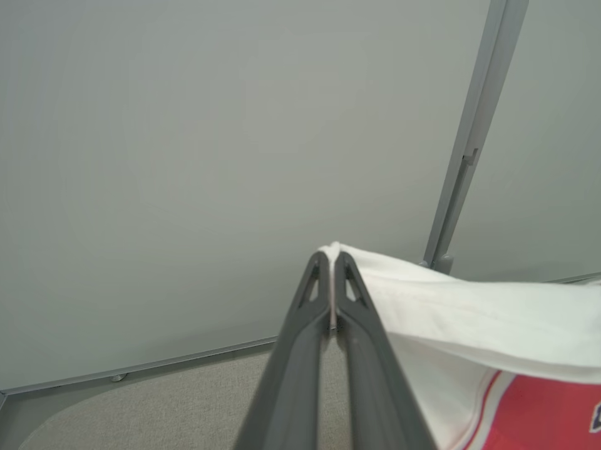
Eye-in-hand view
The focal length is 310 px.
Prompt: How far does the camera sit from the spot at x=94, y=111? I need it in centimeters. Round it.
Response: Roughly 30 centimeters.

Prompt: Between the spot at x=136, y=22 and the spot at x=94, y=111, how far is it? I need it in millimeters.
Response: Roughly 88 millimeters.

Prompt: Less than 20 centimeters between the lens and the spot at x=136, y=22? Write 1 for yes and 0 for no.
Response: 0

